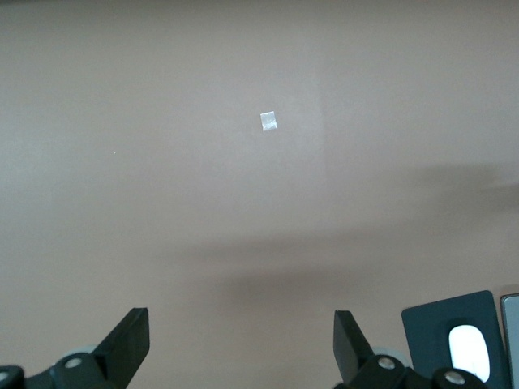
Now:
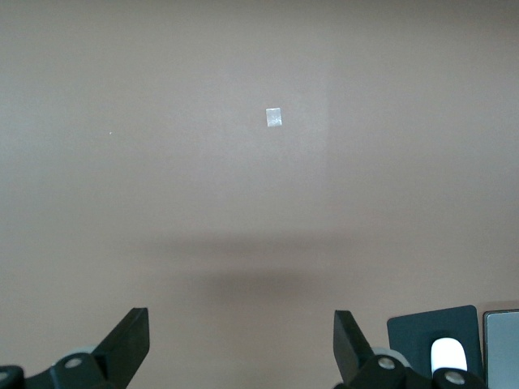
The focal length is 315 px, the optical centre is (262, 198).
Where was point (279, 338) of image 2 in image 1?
[294, 336]
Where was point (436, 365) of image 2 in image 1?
[455, 353]
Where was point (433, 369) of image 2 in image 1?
[453, 358]
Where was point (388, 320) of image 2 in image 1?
[403, 311]
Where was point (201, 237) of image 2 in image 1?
[209, 244]
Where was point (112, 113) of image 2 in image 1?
[114, 133]
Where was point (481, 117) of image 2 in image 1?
[478, 99]
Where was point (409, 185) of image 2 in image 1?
[410, 175]
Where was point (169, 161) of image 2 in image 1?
[172, 174]
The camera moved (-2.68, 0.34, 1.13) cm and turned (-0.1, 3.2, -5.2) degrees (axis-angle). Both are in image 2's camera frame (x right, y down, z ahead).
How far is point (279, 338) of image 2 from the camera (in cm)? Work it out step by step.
In image 1: (294, 336)
Lens distortion: small
With the camera's turn undone = (294, 336) rotated by (0.1, -3.2, 5.2) degrees = (264, 336)
Disparity in x = 264 - 279 = -15 px
Pixels from centre = 264 - 262 = 2 px
Depth = (focal length * move right - pixels from centre * move ahead) / disparity = (315 * (-2.68) - 2 * 1.13) / (-15) = (-844.2 - 2.26) / (-15) = -846.46 / (-15) = 56.4 cm
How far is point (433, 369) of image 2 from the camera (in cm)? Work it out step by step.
In image 1: (453, 358)
Lens distortion: small
With the camera's turn undone = (453, 358) rotated by (0.1, -3.2, 5.2) degrees = (415, 368)
Disparity in x = 415 - 433 = -18 px
Pixels from centre = 415 - 262 = 153 px
Depth = (focal length * move right - pixels from centre * move ahead) / disparity = (315 * (-2.68) - 153 * 1.13) / (-18) = (-844.2 - 172.89) / (-18) = -1017.09 / (-18) = 56.5 cm
